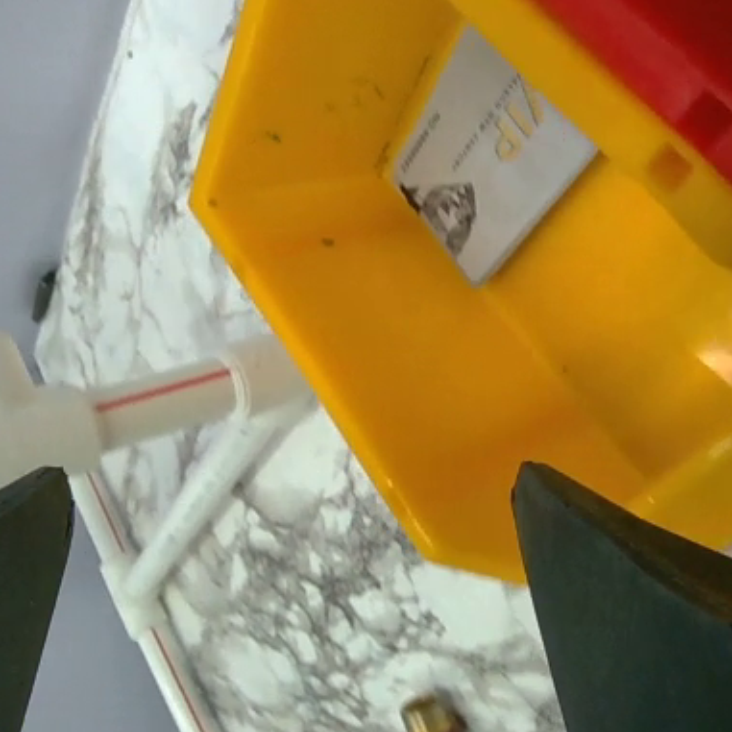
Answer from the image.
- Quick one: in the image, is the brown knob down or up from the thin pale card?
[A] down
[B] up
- A
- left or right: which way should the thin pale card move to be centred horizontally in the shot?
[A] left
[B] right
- A
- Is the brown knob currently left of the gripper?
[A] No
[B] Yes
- A
